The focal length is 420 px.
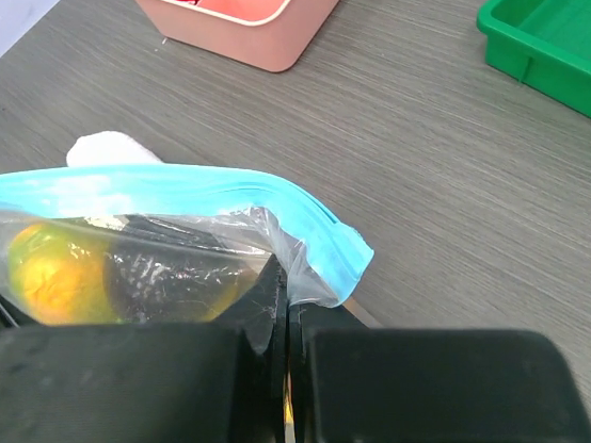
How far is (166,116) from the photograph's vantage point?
50.1cm

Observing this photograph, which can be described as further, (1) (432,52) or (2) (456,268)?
(1) (432,52)

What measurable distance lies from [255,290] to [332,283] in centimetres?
2.0

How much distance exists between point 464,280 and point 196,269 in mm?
241

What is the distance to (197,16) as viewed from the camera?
1.469ft

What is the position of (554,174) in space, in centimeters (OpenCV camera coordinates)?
(22.9, -4.2, 36.4)

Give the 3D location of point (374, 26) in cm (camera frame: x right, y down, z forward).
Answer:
(9.2, -22.7, 47.8)

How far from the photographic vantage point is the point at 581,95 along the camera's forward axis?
35.7 centimetres

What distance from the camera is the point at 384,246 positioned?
37.6 centimetres

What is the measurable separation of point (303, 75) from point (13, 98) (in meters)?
0.425

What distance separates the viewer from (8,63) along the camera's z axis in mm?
623

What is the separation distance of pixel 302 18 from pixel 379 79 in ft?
0.346

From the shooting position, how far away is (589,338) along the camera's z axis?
0.310 meters

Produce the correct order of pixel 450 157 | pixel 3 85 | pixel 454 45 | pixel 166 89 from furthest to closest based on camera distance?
pixel 3 85
pixel 166 89
pixel 454 45
pixel 450 157

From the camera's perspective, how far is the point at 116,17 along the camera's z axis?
602mm

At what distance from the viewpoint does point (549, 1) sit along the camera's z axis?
0.432 metres

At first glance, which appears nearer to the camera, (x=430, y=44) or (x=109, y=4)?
(x=430, y=44)

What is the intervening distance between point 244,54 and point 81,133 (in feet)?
0.763

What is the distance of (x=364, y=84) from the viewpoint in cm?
45.0

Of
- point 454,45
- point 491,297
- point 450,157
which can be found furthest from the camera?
point 454,45

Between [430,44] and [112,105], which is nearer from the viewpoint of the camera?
[430,44]

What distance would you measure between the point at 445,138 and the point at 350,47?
0.162 m

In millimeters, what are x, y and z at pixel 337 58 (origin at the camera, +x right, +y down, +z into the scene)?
(48, -187, 473)
